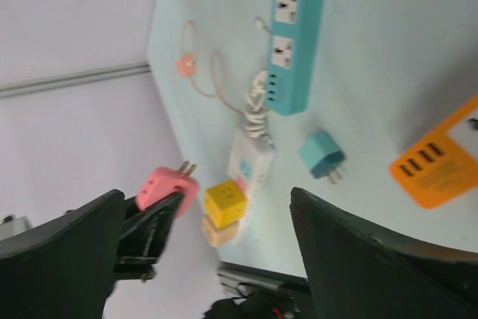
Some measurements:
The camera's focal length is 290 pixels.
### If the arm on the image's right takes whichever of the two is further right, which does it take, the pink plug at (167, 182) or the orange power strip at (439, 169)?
the orange power strip

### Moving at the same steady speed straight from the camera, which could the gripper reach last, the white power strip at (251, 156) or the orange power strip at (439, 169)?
the white power strip

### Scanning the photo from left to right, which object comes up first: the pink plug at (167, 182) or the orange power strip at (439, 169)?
the pink plug

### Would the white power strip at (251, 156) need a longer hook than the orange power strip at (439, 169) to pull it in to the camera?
yes

